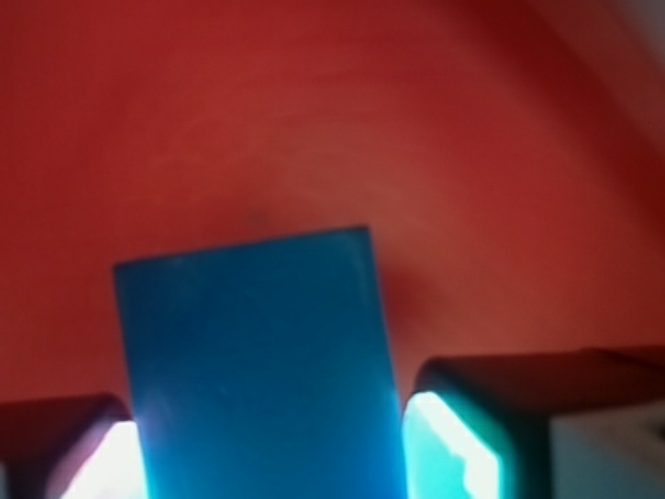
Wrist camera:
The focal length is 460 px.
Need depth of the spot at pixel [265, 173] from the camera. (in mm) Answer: 128 mm
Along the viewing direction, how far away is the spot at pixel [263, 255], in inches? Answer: 3.0 in
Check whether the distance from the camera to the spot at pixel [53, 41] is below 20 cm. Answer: Yes
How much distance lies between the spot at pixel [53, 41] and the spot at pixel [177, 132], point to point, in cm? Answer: 4.5 cm
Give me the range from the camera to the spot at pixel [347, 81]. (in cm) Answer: 12.8 cm
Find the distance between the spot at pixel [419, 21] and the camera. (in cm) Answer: 12.8 cm
